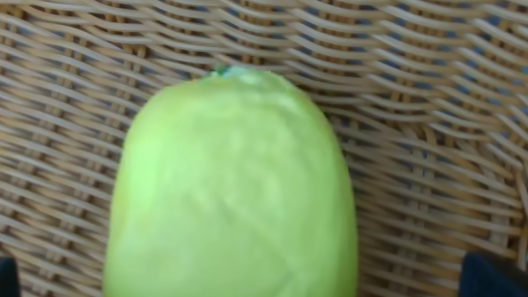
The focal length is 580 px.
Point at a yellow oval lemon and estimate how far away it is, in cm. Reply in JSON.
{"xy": [232, 230], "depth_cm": 12.5}
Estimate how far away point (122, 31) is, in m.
0.19
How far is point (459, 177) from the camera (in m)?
0.18
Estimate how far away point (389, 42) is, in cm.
16.1
